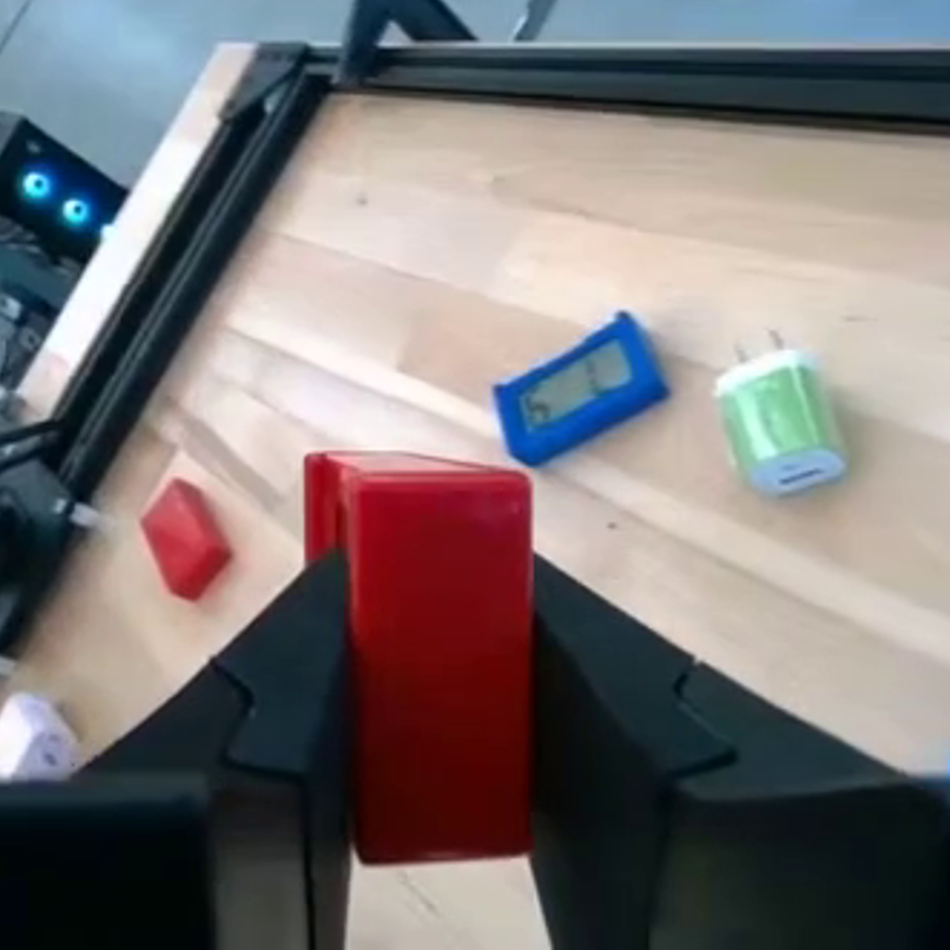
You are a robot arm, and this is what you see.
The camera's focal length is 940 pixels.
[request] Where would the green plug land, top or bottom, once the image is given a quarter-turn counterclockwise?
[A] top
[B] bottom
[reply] [A] top
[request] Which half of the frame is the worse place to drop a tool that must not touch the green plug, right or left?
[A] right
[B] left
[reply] [A] right
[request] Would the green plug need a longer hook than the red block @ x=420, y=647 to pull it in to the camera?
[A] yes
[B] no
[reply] [A] yes
